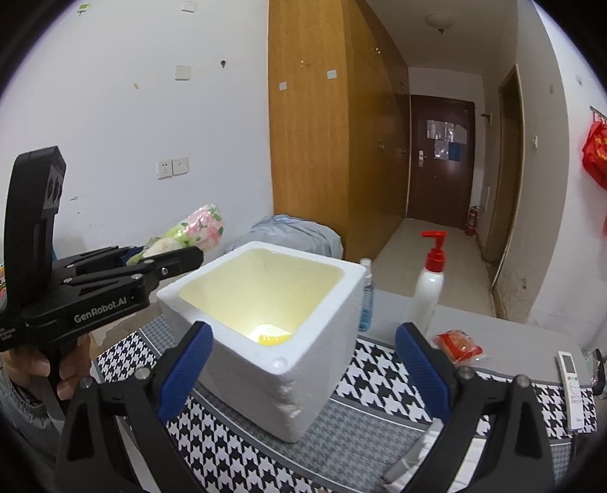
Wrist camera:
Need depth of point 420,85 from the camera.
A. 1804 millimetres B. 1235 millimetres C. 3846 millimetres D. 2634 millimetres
D
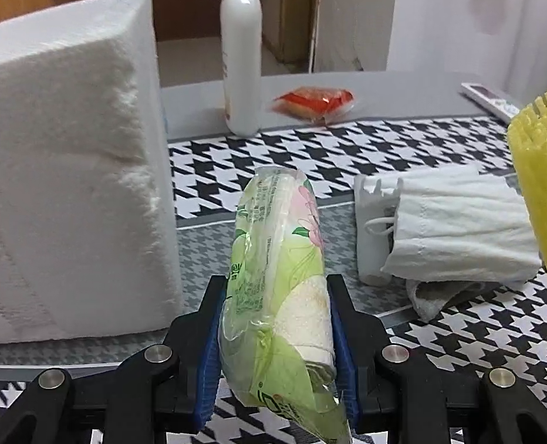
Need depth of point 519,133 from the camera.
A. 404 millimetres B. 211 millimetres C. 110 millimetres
C
